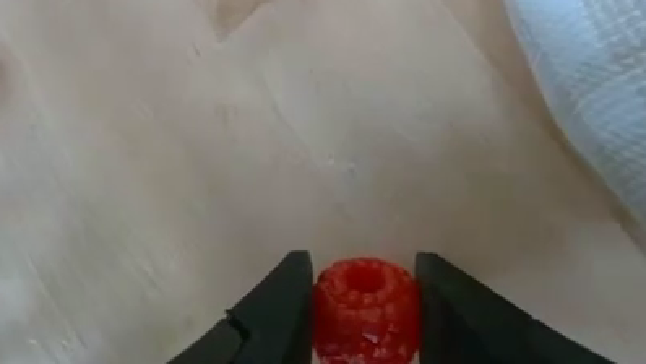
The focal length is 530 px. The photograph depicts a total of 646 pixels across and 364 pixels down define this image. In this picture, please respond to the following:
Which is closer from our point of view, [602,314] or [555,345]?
[555,345]

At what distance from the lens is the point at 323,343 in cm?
9.5

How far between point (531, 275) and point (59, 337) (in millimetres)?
113

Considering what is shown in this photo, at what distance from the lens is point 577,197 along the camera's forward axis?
10.5 cm

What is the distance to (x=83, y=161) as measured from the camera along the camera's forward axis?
0.13 m

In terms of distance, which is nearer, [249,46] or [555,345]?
[555,345]

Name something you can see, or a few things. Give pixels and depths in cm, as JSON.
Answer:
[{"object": "small red raspberry", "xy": [364, 325], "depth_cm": 9.2}, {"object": "wooden counter", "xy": [114, 130], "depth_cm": 12.9}]

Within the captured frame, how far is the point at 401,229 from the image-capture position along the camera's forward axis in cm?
11.3

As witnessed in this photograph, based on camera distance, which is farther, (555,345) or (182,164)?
(182,164)

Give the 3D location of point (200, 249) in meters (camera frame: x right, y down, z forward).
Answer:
(-0.029, 0.016, 0.123)

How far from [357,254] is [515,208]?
0.111 ft

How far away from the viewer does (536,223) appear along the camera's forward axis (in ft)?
0.35

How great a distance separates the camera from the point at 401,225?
11.3cm

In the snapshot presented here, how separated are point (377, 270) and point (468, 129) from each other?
0.04m

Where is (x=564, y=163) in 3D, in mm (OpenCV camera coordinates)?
(48, -4, 106)

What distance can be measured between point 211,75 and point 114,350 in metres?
0.07

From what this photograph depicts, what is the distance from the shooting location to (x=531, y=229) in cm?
10.7

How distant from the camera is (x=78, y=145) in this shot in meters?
0.13
